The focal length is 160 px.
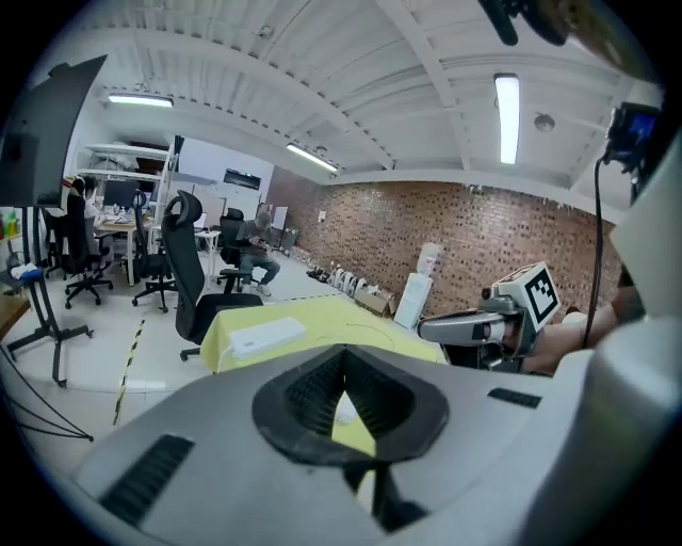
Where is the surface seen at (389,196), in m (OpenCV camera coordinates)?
(0.912, -1.363, 3.000)

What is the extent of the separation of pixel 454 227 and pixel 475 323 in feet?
8.67

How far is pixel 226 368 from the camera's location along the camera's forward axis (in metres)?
0.35

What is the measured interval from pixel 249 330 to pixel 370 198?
3449 mm

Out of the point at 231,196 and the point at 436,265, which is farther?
the point at 231,196

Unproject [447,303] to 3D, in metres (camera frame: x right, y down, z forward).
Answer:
(1.595, 0.589, 2.206)

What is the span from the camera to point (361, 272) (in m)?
3.38

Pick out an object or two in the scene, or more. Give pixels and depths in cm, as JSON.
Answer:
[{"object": "strip", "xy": [264, 335], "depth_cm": 40.6}]

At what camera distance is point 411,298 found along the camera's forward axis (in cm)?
231.3

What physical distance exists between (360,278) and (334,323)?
2.77 m

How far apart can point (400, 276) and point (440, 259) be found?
0.76 meters

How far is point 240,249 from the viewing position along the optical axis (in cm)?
203.2

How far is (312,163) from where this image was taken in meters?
3.80

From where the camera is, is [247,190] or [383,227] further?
[247,190]

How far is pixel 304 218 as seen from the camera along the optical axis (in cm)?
504.2

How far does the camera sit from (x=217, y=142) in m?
2.35

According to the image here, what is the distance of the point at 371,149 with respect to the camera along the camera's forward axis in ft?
8.23

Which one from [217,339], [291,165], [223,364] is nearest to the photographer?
[223,364]
